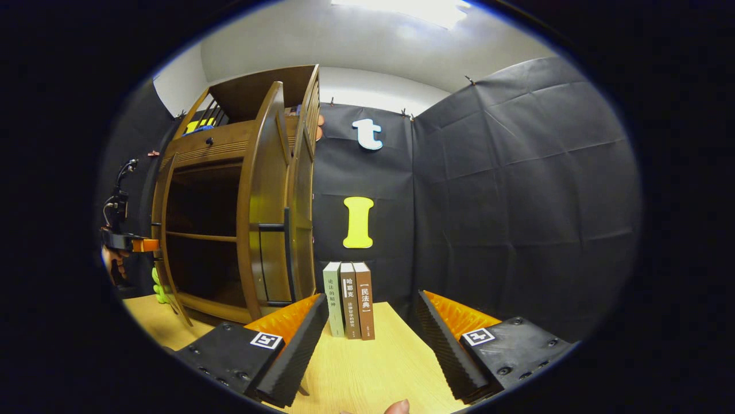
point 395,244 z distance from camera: 43 in
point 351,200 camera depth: 42 in
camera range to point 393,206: 44 in
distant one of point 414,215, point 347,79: Point 347,79
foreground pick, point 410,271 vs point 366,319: Point 366,319
